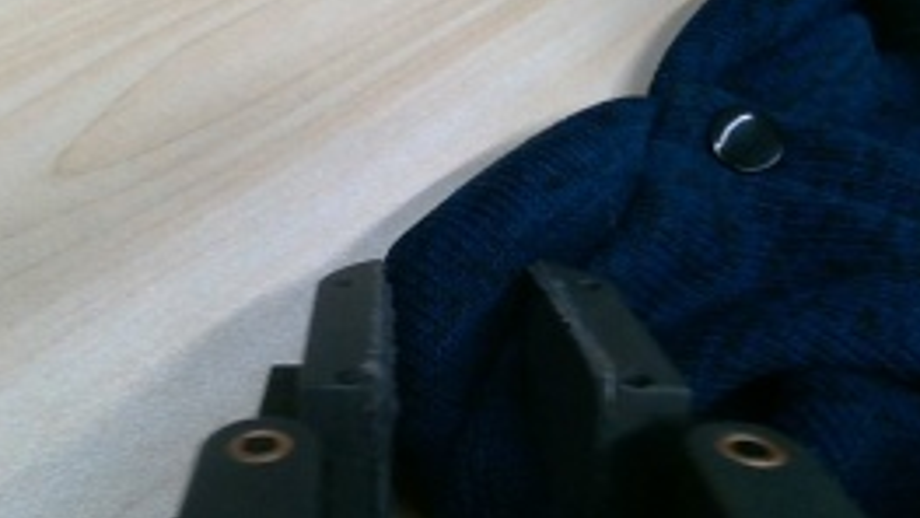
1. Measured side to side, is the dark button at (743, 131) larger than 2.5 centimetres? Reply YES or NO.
NO
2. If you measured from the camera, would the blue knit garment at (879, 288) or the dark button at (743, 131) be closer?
The blue knit garment is the nearer one.
